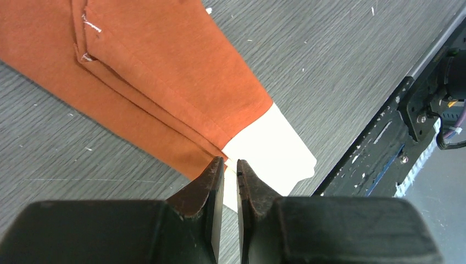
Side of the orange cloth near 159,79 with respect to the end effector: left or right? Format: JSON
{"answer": "left"}
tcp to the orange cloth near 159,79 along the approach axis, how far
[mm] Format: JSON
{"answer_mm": 36}
